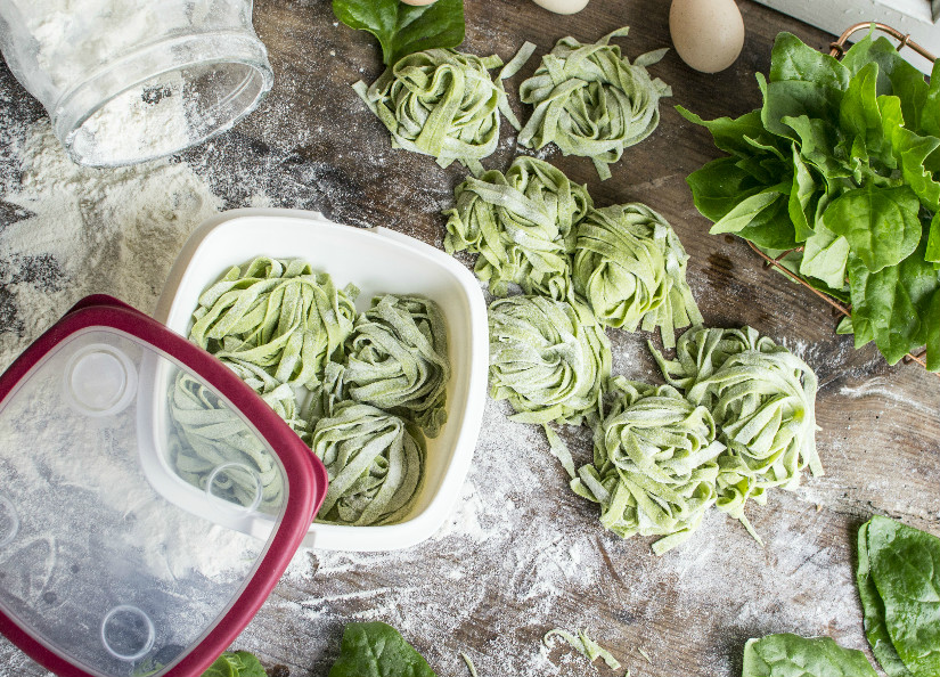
What's the camera depth reading for the white square container seen at (374, 278) in centimeters?
55.8
What's the camera depth reading for the jar rim in centimeters?
49.8
What's the camera depth reading for the wire basket in centimeters?
60.1
